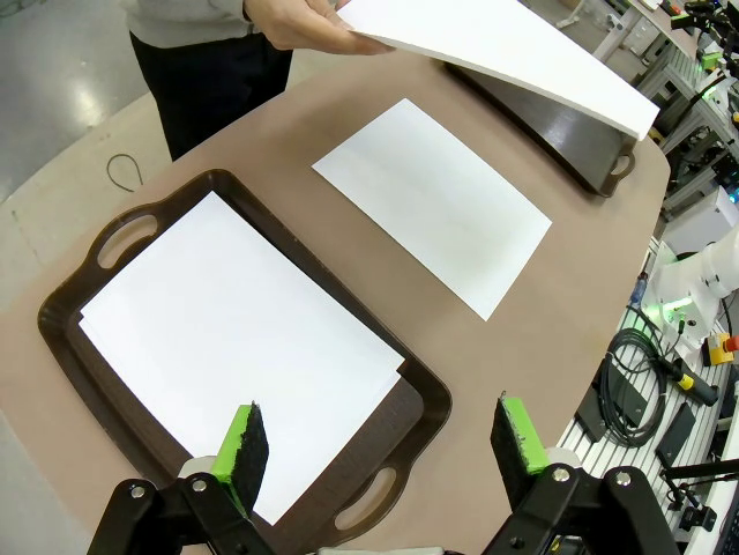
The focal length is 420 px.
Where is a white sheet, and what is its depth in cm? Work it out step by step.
Pixel: (411, 176)
Edge pixels: (360, 130), (519, 271)
Span in the image = √((519 − 360)² + (271 − 130)²) = 213 px
Physical span ≈ 29.4 cm
Depth = focal length × physical span ÷ span in the image = 420 × 29.4 ÷ 213 = 58.0 cm
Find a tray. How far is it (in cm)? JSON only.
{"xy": [407, 421], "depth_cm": 43.2}
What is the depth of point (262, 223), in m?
0.460
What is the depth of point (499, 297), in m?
0.518
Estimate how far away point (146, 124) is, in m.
1.491
